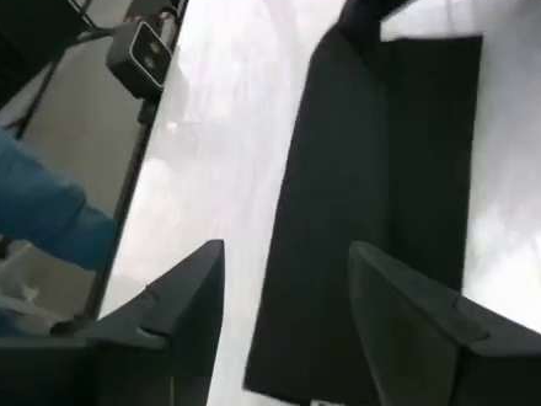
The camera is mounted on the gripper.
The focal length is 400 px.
> What's the camera depth reading for the dark cloth at [375, 190] in centimeters?
22.8
> The gripper needs to line up with the dark cloth at [375, 190]; what side-to-side move does that take in centimeters? Use signs: + is right.
6.0
